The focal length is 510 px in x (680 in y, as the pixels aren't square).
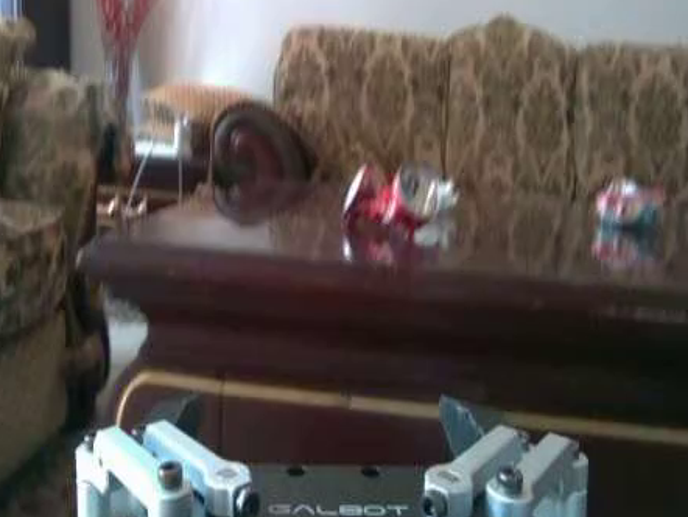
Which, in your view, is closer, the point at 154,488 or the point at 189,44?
the point at 154,488

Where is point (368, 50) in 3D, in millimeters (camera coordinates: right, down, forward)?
(101, -699, 2263)

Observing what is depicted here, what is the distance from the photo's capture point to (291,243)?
495 millimetres

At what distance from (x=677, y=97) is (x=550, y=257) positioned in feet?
6.950

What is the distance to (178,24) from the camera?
8.358 ft

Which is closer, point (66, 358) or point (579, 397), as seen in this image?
point (579, 397)

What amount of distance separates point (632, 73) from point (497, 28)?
1.864 ft

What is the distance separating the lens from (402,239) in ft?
1.783

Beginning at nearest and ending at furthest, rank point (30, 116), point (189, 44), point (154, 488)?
point (154, 488) < point (30, 116) < point (189, 44)

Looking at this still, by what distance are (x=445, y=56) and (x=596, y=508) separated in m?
2.006

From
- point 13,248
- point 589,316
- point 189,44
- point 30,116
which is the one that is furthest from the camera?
point 189,44

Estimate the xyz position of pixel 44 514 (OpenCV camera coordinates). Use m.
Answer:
(-0.623, 0.399, 1.003)

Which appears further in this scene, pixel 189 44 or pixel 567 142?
pixel 189 44

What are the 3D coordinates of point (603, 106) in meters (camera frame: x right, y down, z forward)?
(1.088, -0.485, 2.238)

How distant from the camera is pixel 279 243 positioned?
49.1 centimetres

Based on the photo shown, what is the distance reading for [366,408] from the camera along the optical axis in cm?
50.5

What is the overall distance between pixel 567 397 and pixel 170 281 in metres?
0.377

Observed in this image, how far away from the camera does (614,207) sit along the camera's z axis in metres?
0.800

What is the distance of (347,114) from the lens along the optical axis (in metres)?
2.220

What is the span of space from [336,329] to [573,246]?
0.964ft

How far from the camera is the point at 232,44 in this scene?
2.552 m

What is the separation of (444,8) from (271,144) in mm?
1274

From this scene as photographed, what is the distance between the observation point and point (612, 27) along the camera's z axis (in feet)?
8.242
